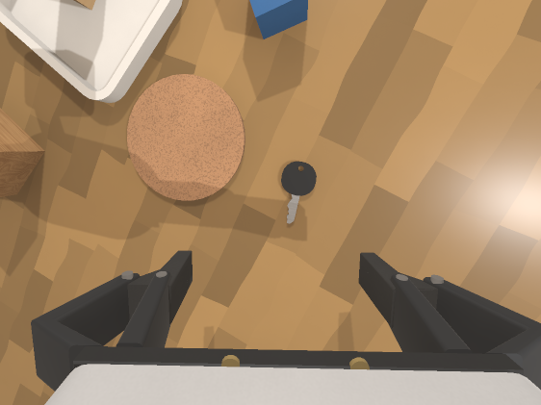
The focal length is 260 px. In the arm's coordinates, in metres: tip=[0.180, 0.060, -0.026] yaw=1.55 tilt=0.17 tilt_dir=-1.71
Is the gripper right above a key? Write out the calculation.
Key: pixel (297, 184)
Spot straight below the gripper: (282, 236)
Gap right in the image ≈ 0.010 m
Gap up in the image ≈ 0.041 m
Image right, in the arm's axes = (cos(yaw), sin(yaw)) = (cos(1.55), sin(1.55)) = (0.021, 1.000)
Image up, in the arm's axes = (-sin(yaw), cos(yaw)) = (-1.000, 0.021)
Move = gap right × image right + gap up × image up = 0.010 × (0.021, 1.000) + 0.041 × (-1.000, 0.021) = (-0.041, 0.011) m
Goal = tip + move = (0.180, 0.060) + (-0.041, 0.011) = (0.139, 0.071) m
Distance to move = √((-0.041)² + 0.011²) = 0.042 m
Lined up (within 0.02 m)? 0.042 ≥ 0.02, so no
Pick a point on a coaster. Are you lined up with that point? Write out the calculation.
Coaster: pixel (186, 137)
Spot straight below the gripper: (282, 236)
Gap right in the image ≈ -0.076 m
Gap up in the image ≈ 0.074 m
Image right, in the arm's axes = (cos(yaw), sin(yaw)) = (cos(1.55), sin(1.55)) = (0.021, 1.000)
Image up, in the arm's axes = (-sin(yaw), cos(yaw)) = (-1.000, 0.021)
Move = gap right × image right + gap up × image up = -0.076 × (0.021, 1.000) + 0.074 × (-1.000, 0.021) = (-0.076, -0.074) m
Goal = tip + move = (0.180, 0.060) + (-0.076, -0.074) = (0.104, -0.014) m
Distance to move = √((-0.076)² + (-0.074)²) = 0.106 m
Lined up (within 0.02 m)? 0.106 ≥ 0.02, so no
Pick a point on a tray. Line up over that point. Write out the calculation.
Tray: pixel (98, 30)
Spot straight below the gripper: (282, 236)
Gap right in the image ≈ -0.147 m
Gap up in the image ≈ 0.159 m
Image right, in the arm's axes = (cos(yaw), sin(yaw)) = (cos(1.55), sin(1.55)) = (0.021, 1.000)
Image up, in the arm's axes = (-sin(yaw), cos(yaw)) = (-1.000, 0.021)
Move = gap right × image right + gap up × image up = -0.147 × (0.021, 1.000) + 0.159 × (-1.000, 0.021) = (-0.162, -0.144) m
Goal = tip + move = (0.180, 0.060) + (-0.162, -0.144) = (0.018, -0.084) m
Distance to move = √((-0.162)² + (-0.144)²) = 0.217 m
Lined up to begin with (within 0.02 m)? 0.217 ≥ 0.02, so no
